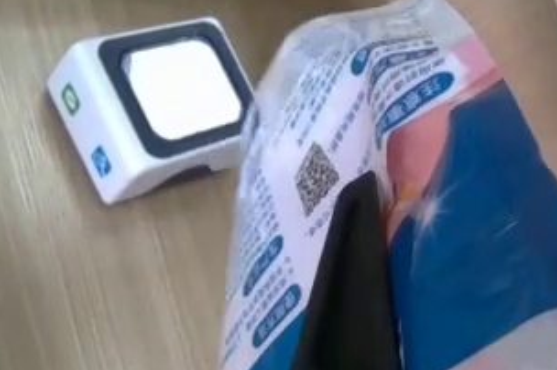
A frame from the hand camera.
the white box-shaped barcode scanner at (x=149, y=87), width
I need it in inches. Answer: 4.6
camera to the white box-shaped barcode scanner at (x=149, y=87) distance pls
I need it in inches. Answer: 14.2
